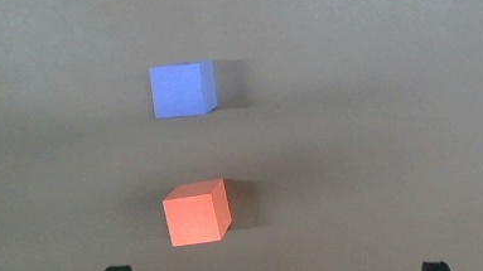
<question>What gripper opening do I need for the orange block seen at column 197, row 206, in centimeters? Reply in plain English.</question>
<answer>The orange block seen at column 197, row 206 measures 7.8 centimeters across.</answer>
<question>what depth is the orange block seen at column 197, row 206 at
In centimeters, please. Reply in plain English.</question>
<answer>From where the picture was taken, the orange block seen at column 197, row 206 is about 58.6 centimeters away.</answer>
<question>Estimate the camera's range to the blue block seen at column 183, row 88. In centimeters, please. Reply in plain English.</question>
<answer>The blue block seen at column 183, row 88 lies at roughly 56.5 centimeters from the camera.</answer>
